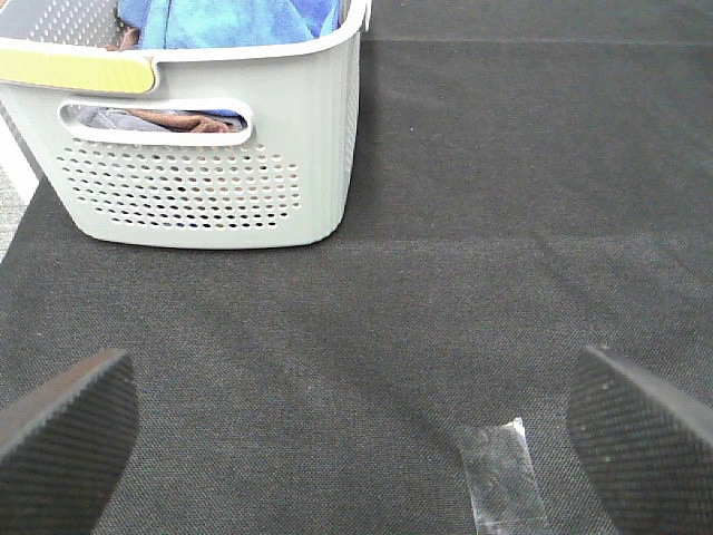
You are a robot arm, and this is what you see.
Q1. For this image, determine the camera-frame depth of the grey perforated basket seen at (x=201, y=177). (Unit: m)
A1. Roughly 0.383 m from the viewpoint.

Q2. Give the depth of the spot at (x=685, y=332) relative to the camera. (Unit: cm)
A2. 41.5 cm, roughly.

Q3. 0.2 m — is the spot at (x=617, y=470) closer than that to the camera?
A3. Yes

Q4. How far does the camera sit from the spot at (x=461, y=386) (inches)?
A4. 15.1 in from the camera.

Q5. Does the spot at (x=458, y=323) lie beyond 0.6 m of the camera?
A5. No

